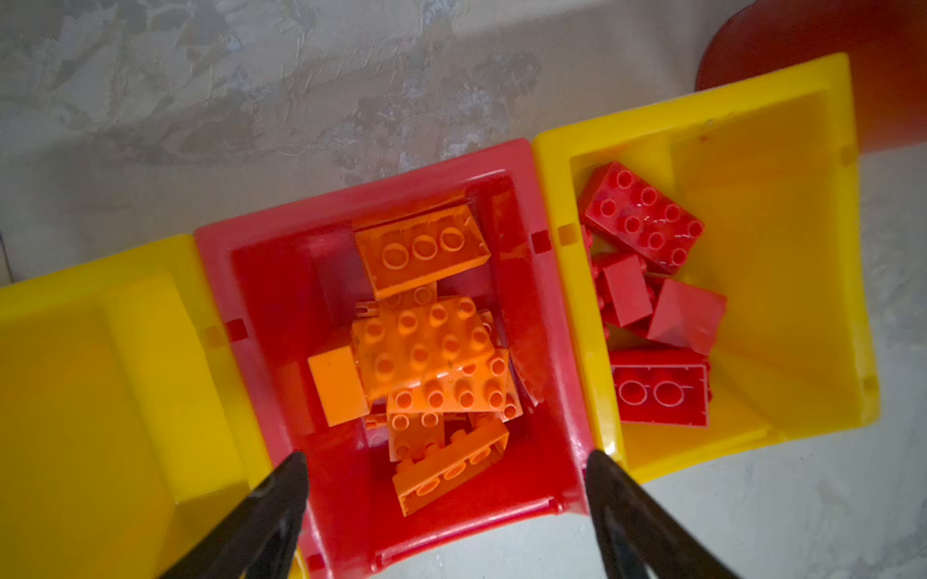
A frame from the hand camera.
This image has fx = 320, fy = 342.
A caption banner slides in from one edge of the photo. From which edge, bottom or top, must it come to cover the orange lego at (416, 250) before the orange brick at (420, 342)?
A: bottom
B: top

B

If a printer prints this photo starting from its top edge, which of the orange lego at (416, 250) or the orange brick at (420, 342) gets printed first?
A: the orange lego
B: the orange brick

A

